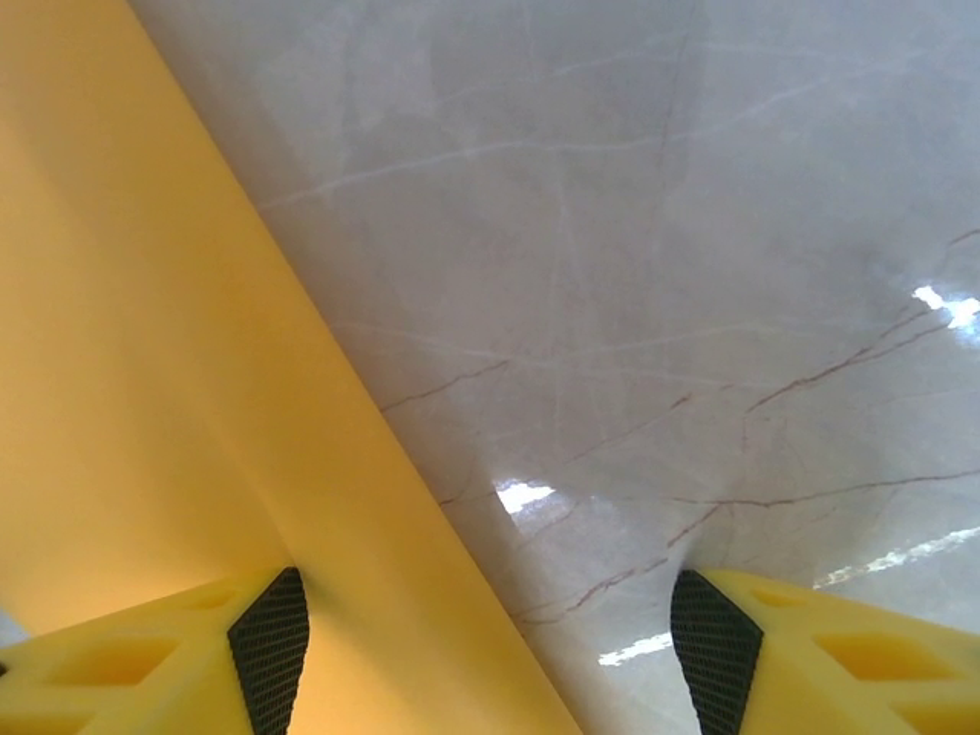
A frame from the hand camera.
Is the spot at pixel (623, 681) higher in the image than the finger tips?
no

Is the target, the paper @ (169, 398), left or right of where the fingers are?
left

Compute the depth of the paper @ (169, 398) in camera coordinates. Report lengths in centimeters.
8.3 centimeters

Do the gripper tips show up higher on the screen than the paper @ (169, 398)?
no

